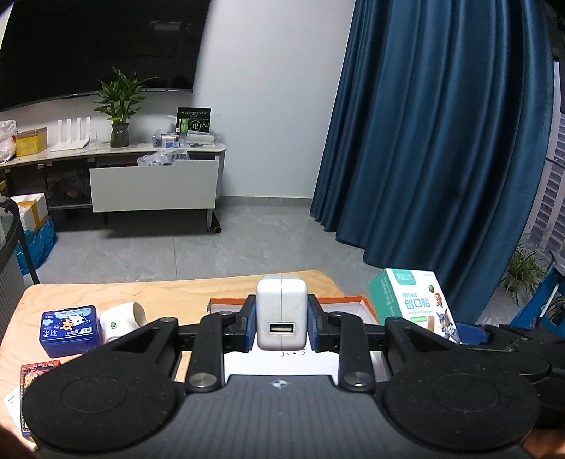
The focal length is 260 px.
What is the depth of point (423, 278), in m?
0.22
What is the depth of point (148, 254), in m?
1.11
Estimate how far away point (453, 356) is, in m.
0.06
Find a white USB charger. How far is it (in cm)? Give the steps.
Pixel: (281, 312)
Edge pixels: (281, 276), (281, 351)
Apparent span = 351 − 276 = 75 px
Actual span ≈ 4.0 cm
Distance = focal length × actual span ÷ apparent span = 260 × 4.0 ÷ 75 = 13.9 cm
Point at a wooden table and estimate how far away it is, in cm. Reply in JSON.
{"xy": [170, 293], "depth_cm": 39.0}
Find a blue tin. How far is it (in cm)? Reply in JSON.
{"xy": [69, 330], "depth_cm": 23.6}
